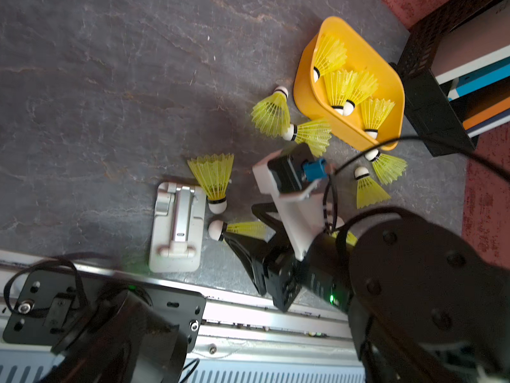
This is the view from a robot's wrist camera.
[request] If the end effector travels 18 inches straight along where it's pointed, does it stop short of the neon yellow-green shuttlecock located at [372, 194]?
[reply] Nope
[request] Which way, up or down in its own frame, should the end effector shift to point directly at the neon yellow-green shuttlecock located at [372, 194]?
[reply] Down
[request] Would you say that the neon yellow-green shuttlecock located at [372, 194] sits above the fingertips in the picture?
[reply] Yep
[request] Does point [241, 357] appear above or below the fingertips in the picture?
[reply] Below
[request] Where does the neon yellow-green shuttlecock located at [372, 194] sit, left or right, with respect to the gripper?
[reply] right
